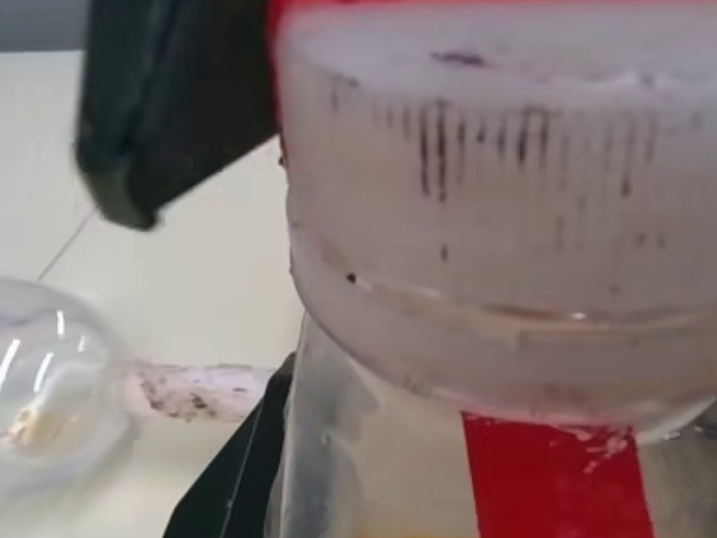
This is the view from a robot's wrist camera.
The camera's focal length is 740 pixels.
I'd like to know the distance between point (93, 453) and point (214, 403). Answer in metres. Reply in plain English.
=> In the real scene, point (93, 453) and point (214, 403) are separated by 0.043 m, point to point.
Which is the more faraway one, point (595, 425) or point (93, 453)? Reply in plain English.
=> As for point (595, 425) and point (93, 453), the farther away is point (93, 453).
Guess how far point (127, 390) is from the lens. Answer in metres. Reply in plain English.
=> The estimated depth of point (127, 390) from the camera is 0.250 m.
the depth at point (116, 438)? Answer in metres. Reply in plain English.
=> From where the picture was taken, point (116, 438) is about 0.253 m away.
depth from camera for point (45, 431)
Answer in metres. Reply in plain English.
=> The estimated depth of point (45, 431) from the camera is 0.243 m.
